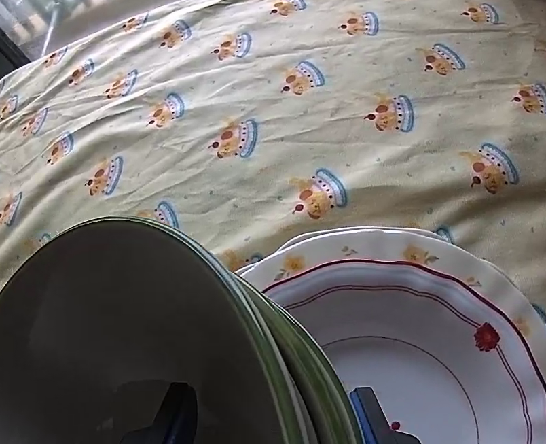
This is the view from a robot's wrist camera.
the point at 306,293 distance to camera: 0.200 m
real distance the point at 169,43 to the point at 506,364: 0.412 m
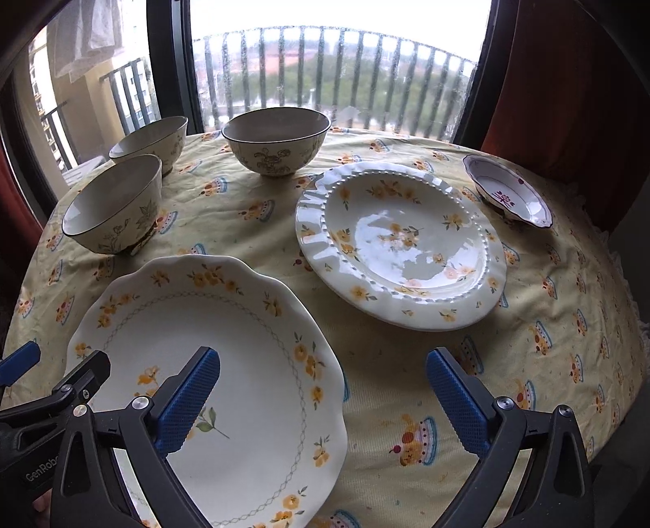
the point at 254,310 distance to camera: 0.169 m
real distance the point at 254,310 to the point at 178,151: 0.277 m
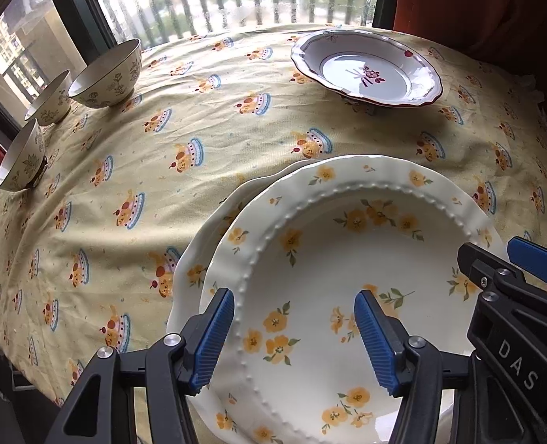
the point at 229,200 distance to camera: 0.156 m
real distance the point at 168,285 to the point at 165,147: 0.142 m
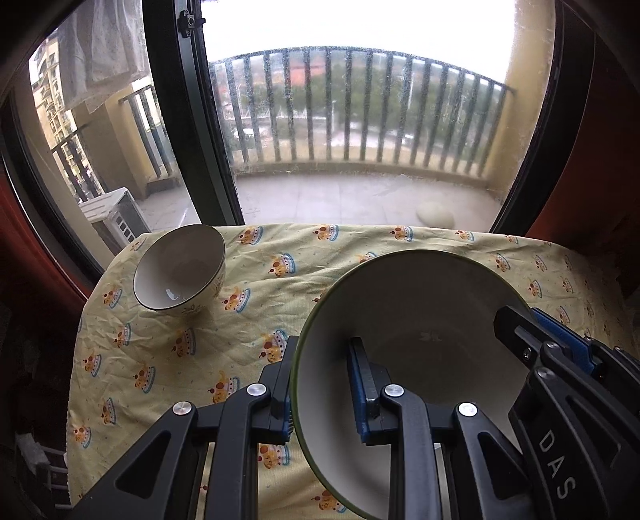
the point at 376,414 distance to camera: 0.072 m
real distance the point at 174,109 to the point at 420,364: 0.517 m
